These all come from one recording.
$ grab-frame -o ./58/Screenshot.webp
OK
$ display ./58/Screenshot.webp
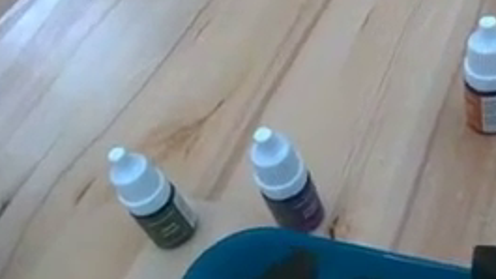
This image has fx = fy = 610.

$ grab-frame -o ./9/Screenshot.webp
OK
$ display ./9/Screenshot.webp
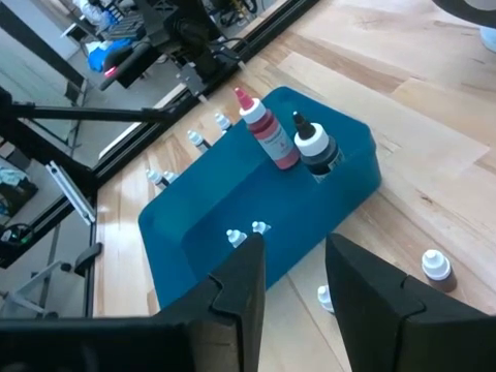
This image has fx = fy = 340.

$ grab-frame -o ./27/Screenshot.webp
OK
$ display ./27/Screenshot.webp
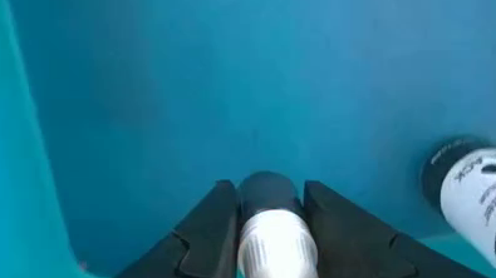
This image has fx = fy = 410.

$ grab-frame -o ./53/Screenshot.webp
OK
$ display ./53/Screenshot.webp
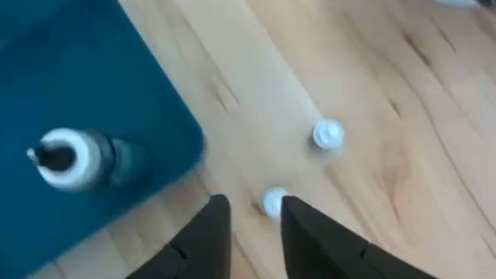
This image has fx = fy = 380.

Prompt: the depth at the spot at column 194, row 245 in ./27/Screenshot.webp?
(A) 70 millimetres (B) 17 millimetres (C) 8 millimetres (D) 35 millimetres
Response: A

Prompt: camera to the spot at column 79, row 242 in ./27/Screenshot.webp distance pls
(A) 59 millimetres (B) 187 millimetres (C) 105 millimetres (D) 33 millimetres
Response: B

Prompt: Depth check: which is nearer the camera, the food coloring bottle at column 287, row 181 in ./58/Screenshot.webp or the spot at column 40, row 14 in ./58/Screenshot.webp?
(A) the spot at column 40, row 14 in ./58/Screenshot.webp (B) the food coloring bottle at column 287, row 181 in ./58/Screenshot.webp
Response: B

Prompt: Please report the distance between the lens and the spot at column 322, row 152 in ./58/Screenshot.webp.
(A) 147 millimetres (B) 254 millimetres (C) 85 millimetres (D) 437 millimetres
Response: B

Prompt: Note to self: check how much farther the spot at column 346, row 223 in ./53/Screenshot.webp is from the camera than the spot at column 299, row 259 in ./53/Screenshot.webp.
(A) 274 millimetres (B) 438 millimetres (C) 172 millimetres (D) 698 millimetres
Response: C

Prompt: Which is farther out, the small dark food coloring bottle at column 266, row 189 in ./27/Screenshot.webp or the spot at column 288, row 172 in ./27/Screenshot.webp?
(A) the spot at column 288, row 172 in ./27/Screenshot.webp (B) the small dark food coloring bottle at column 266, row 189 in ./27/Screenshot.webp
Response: A

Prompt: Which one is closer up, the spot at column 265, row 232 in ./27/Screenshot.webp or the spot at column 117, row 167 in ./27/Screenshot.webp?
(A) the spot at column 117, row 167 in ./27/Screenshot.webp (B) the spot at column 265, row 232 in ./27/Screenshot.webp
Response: B

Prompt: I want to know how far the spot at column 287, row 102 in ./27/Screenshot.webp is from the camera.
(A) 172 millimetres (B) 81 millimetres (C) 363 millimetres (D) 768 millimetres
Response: A

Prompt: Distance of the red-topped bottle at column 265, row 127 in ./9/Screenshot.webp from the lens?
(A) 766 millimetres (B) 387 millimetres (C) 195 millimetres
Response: B

